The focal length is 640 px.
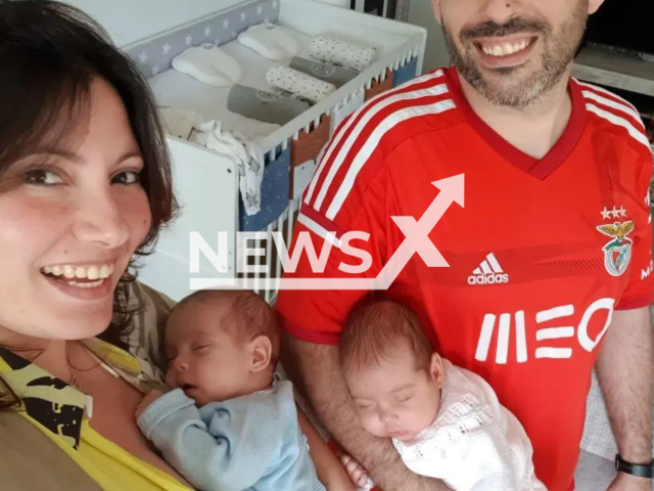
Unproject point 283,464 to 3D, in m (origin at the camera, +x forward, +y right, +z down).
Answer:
(0.96, -0.07, 0.33)

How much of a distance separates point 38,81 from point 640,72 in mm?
2891

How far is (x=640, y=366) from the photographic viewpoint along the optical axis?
133cm

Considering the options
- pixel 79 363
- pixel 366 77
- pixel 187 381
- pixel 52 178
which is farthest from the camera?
pixel 366 77

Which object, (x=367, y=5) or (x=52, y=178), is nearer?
(x=52, y=178)

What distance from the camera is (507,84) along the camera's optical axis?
1.15 m

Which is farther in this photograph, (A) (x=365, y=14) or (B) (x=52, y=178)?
(A) (x=365, y=14)

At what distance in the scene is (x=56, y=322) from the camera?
70cm

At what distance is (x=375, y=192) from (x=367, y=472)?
487mm

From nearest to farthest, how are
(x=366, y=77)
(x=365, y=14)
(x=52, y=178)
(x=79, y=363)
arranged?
(x=52, y=178), (x=79, y=363), (x=366, y=77), (x=365, y=14)

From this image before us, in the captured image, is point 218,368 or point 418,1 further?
point 418,1

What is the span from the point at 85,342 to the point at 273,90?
165 centimetres

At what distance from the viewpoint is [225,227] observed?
186 centimetres

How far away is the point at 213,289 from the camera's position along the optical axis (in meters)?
1.19

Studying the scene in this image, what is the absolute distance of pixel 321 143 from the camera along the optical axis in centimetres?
217

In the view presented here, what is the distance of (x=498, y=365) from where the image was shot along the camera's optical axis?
45.5 inches

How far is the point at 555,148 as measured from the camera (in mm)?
1149

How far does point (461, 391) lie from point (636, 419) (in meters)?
0.48

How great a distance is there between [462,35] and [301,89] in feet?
3.89

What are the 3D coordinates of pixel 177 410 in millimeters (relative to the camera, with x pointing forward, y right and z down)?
(927, -217, 240)

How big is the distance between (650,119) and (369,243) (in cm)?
242

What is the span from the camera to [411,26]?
272 centimetres

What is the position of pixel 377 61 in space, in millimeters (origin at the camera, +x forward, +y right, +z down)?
(2520, 200, -724)
